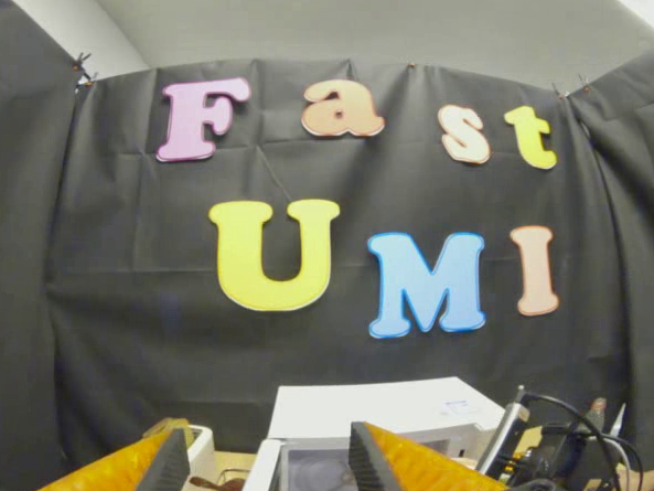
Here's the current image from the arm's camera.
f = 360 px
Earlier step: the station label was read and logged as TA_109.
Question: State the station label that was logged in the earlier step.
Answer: The label was TA_109.

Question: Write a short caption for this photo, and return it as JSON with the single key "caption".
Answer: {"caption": "Colourful cut-out letters on a black cloth backdrop, seen from between two gripper fingers"}

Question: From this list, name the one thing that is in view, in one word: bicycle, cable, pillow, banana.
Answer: Cable

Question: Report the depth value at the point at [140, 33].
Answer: 2.073 m

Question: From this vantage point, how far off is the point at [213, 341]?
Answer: 0.854 m

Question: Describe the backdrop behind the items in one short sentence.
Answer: A creased black cloth hangs across the back and sides of the scene.

